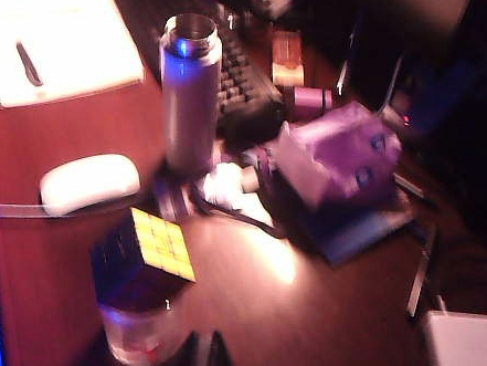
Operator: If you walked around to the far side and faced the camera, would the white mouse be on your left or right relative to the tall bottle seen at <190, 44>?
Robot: Right.
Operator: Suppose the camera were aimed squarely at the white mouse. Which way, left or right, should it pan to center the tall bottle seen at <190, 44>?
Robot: Right.
